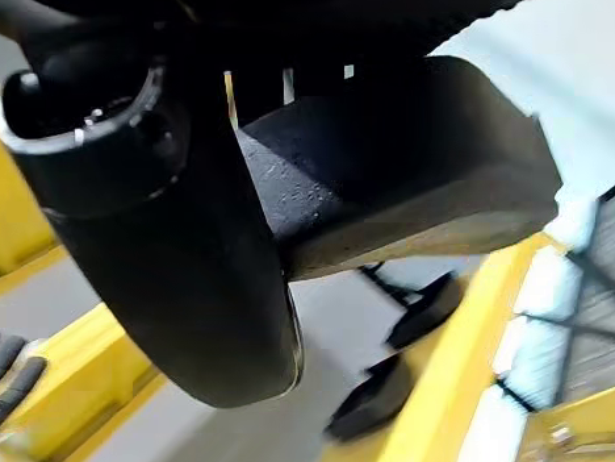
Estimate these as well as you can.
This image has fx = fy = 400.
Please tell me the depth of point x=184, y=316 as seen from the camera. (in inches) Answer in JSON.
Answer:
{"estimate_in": 2.6}
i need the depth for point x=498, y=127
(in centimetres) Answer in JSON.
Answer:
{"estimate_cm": 7.9}
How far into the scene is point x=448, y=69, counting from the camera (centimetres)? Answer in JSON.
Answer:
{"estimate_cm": 7.9}
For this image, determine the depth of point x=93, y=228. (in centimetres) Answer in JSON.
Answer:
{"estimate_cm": 5.4}
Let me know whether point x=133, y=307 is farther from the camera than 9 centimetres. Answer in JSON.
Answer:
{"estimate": false}
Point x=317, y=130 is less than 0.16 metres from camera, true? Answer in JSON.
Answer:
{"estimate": true}
